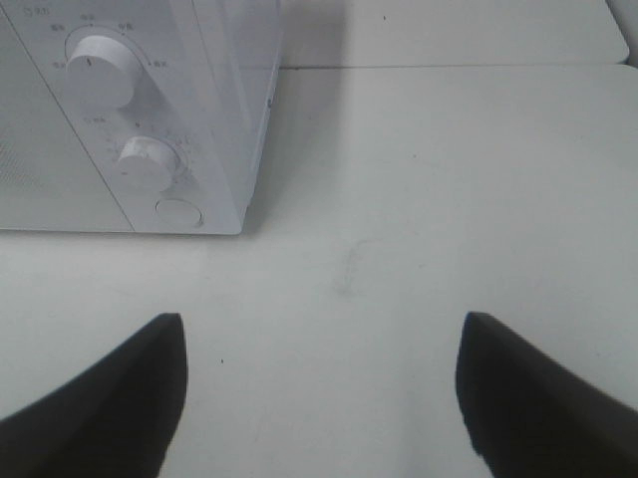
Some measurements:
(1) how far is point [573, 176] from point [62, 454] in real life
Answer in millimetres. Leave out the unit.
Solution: 476
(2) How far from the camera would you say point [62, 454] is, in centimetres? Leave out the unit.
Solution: 6.4
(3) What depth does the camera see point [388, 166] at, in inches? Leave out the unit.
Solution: 18.7
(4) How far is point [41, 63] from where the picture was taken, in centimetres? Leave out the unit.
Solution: 29.0
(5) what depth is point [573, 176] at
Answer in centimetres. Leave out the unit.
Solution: 45.5
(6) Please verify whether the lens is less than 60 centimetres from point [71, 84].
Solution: yes
